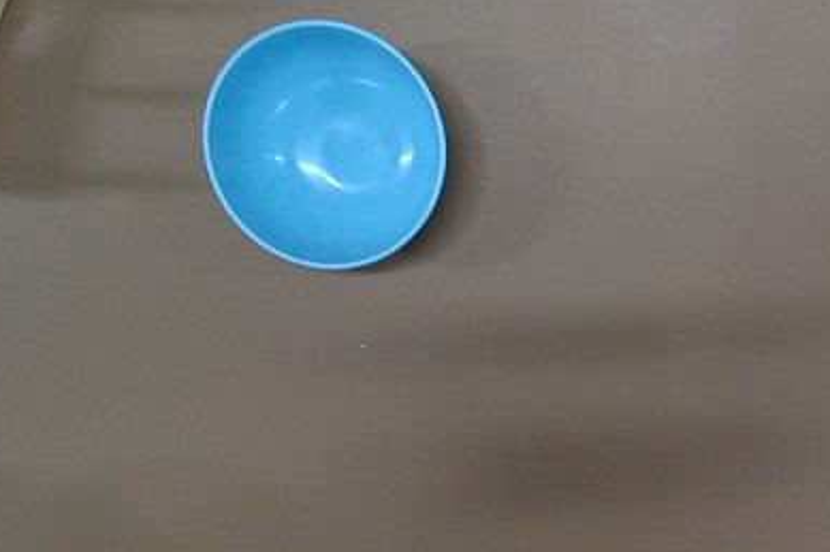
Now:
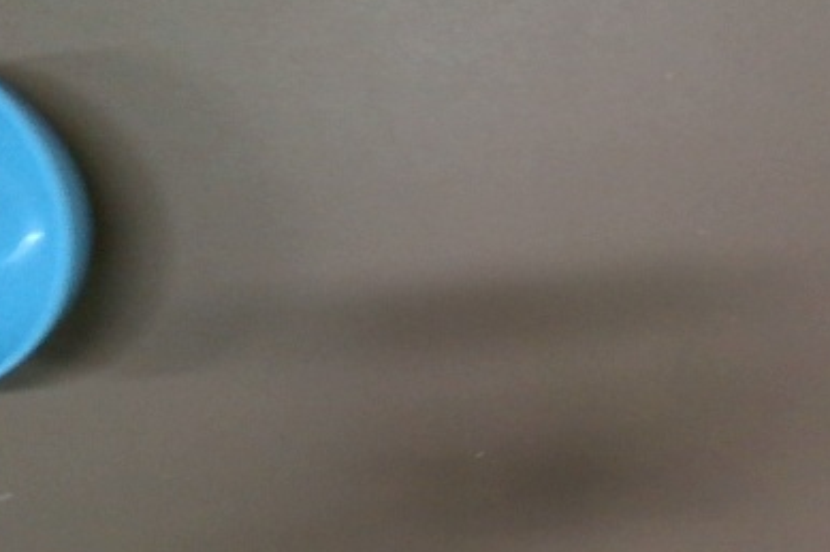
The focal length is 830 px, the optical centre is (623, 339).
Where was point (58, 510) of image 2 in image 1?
[396, 358]
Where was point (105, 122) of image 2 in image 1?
[451, 91]
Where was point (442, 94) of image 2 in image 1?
[676, 74]
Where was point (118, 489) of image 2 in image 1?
[435, 346]
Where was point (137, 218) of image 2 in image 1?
[465, 156]
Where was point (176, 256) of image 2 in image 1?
[488, 184]
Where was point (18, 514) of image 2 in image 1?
[370, 359]
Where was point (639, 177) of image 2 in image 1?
[812, 136]
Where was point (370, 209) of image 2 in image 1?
[620, 154]
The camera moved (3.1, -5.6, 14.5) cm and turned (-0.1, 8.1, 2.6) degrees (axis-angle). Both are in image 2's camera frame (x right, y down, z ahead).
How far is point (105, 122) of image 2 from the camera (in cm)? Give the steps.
Same point in image 1: (451, 91)
Lens distortion: small
Without the rotation = (451, 91) rotated by (0.1, -8.1, -2.6) degrees = (312, 90)
Parallax in x = 312 - 105 = 207 px
Pixels from centre = 312 - 623 = -311 px
Depth = (focal length * move right - pixels from centre * move ahead) / parallax = (830 * 3.1 - (-311) * 14.5) / 207 = (2573 - (-4509.5)) / 207 = 7082.5 / 207 = 34.2 cm
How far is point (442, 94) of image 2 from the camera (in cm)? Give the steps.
Same point in image 1: (676, 74)
Lens distortion: small
Without the rotation = (676, 74) rotated by (0.1, -8.1, -2.6) degrees = (546, 72)
Parallax in x = 546 - 442 = 104 px
Pixels from centre = 546 - 623 = -77 px
Depth = (focal length * move right - pixels from centre * move ahead) / parallax = (830 * 3.1 - (-77) * 14.5) / 104 = (2573 - (-1116.5)) / 104 = 3689.5 / 104 = 35.5 cm
